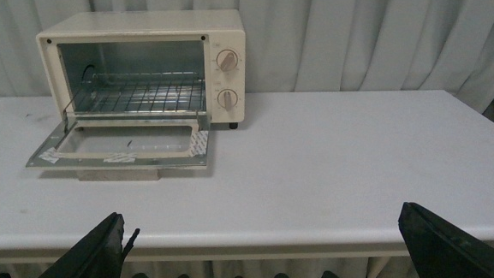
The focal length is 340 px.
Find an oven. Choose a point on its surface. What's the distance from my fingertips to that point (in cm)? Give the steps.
Where the fingertips would meet: at (247, 214), depth ≈ 10.0 cm
Oven: at (143, 82), depth ≈ 78.9 cm
Forward = object depth - fingertip depth = 78.9 - 10.0 = 68.9 cm
Right of the fingertips ≈ -18.6 cm
Down from the fingertips ≈ -15.2 cm
Distance = √(forward² + right² + down²) = √(68.9² + (-18.6)² + (-15.2)²) = 73.0 cm
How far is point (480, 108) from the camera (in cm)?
83.4
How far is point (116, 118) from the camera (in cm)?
63.5
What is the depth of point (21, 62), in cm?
78.3
